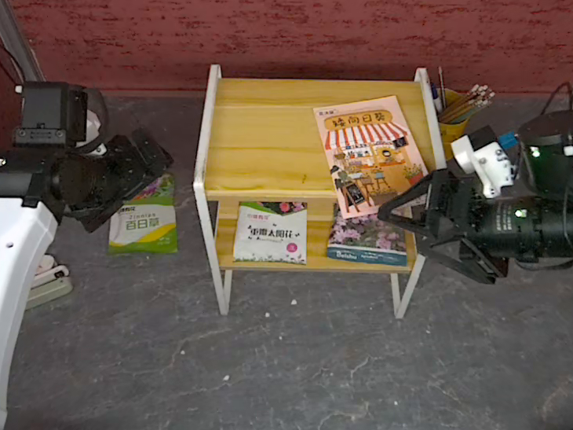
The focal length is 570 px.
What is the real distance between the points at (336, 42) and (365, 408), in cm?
68.6
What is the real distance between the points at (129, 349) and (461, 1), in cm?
85.1
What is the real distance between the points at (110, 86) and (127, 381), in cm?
65.1
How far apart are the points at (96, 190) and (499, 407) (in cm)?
65.6
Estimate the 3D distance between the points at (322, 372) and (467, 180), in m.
0.466
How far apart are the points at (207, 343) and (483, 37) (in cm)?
79.3
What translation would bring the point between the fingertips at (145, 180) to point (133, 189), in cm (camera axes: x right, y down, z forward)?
1.1, 0.6, -10.1
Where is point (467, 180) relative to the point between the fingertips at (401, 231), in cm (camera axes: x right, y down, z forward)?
4.7, -6.0, -7.8
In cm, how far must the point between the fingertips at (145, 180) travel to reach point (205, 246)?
12.4
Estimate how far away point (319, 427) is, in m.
0.816
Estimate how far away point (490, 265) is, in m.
0.547
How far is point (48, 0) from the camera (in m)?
1.092
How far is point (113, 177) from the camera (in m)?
0.658
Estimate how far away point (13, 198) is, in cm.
48.9
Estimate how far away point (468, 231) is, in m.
0.518
